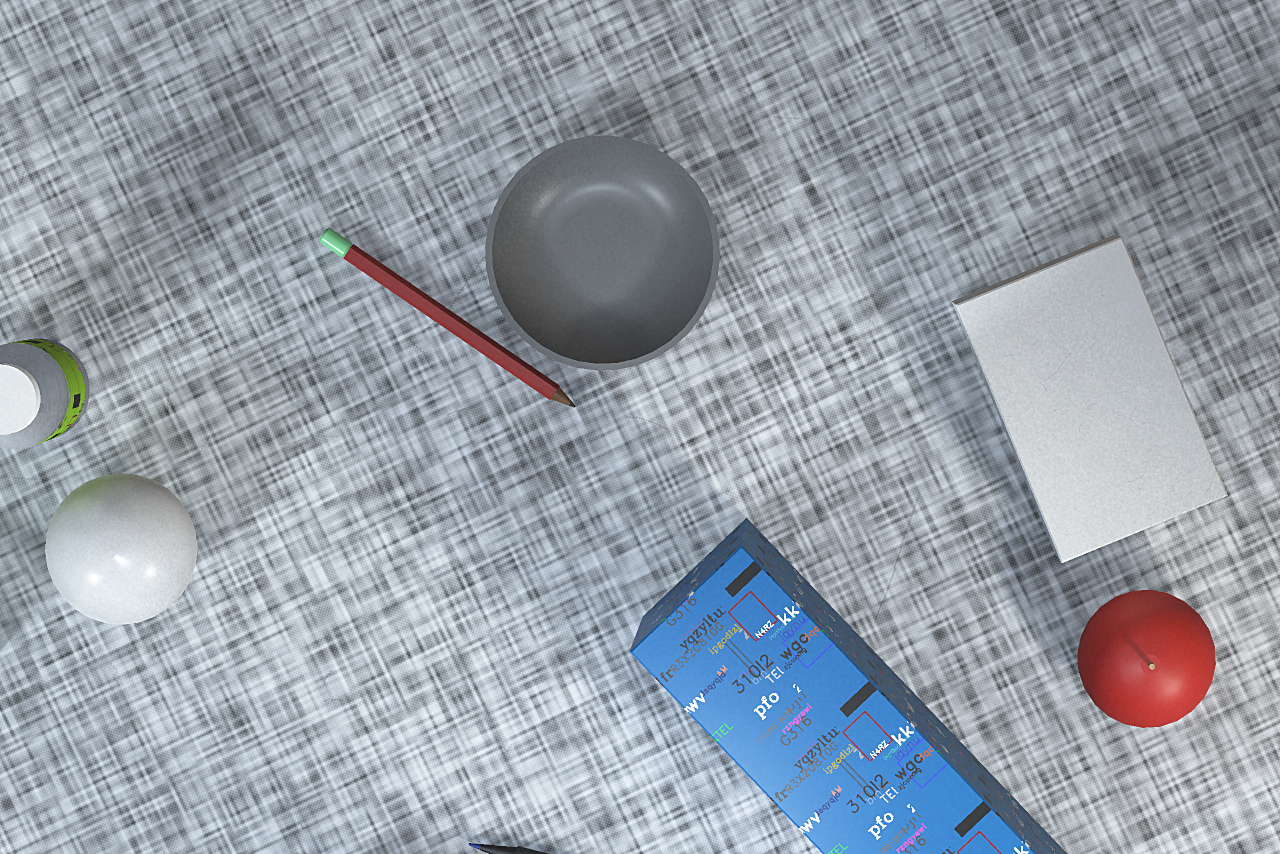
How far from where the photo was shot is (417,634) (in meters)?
2.35

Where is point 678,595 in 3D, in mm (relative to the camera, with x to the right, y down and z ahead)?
(16, 72, 2243)

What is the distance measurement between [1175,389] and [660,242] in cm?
24.0

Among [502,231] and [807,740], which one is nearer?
[807,740]

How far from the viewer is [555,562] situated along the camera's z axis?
2350mm

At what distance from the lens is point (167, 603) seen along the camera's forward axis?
2.31m

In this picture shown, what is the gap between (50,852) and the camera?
93.06 inches

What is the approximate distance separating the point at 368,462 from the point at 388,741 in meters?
0.12

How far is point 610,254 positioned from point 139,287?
0.693 feet

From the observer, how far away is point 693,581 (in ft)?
7.35

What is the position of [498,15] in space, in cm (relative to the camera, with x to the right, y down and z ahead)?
(-6.3, -18.3, 234.0)

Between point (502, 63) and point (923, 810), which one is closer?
point (923, 810)

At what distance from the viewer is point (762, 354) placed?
2.34 meters

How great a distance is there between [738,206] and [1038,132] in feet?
0.45

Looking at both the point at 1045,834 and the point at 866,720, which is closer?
the point at 866,720

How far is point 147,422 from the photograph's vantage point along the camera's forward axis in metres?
2.35

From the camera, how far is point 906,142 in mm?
2337
